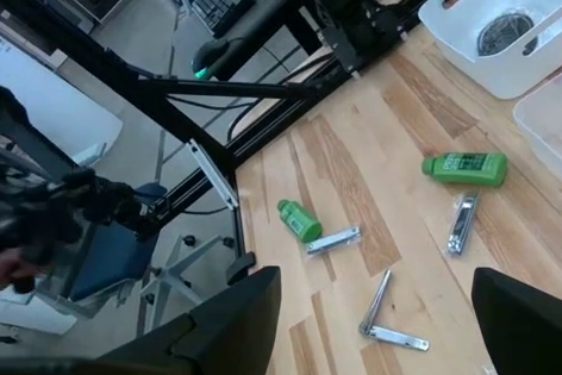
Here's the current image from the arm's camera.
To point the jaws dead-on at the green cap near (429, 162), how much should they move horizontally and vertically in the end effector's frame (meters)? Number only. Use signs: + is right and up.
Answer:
(0.101, -0.051)
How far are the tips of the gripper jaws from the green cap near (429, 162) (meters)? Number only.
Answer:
0.398
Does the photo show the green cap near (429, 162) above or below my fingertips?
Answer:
above
